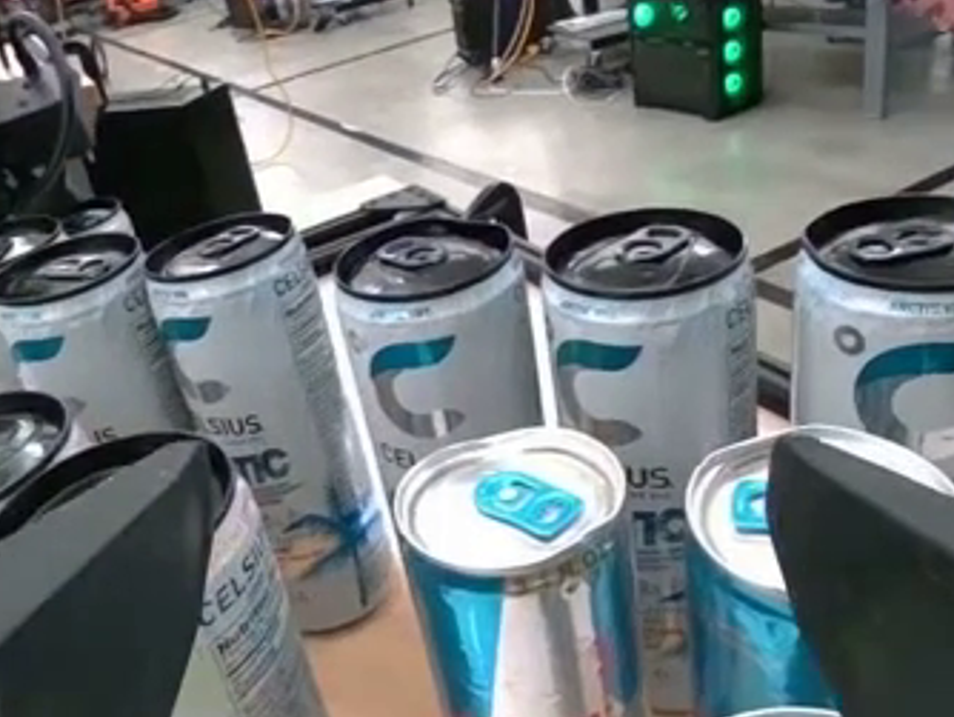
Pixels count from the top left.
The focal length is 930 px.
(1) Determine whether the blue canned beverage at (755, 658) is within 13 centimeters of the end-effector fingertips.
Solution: yes
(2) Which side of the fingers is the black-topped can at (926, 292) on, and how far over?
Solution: 10.4 centimeters to the right
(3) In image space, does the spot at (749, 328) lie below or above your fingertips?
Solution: above
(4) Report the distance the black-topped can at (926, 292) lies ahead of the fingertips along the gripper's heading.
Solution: 9.7 centimeters
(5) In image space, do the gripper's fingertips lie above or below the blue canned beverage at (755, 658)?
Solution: above
